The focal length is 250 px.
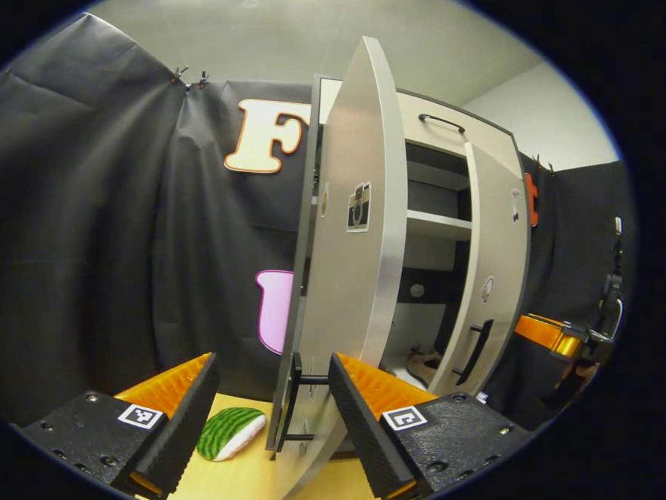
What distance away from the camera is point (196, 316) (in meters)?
0.570

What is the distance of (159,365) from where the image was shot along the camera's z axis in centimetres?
49.5

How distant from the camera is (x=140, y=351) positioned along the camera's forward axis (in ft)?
1.385

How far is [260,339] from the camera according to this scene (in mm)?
633

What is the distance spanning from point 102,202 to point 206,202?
286mm

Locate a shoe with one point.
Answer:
(424, 365)

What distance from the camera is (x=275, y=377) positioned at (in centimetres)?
64.3

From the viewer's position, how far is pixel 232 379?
62.5cm

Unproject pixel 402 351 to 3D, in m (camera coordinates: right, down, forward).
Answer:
(0.237, 0.357, 0.688)

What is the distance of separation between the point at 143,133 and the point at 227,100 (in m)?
0.325

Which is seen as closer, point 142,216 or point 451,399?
point 451,399

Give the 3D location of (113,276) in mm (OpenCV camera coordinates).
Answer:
(-471, 69, 358)

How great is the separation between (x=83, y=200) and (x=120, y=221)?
0.401 ft

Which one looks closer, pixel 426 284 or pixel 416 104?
pixel 416 104

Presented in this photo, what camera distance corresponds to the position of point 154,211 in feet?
1.600

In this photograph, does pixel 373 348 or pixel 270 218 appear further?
pixel 270 218

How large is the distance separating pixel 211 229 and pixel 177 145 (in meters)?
0.307

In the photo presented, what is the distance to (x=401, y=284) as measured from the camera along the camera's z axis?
672mm
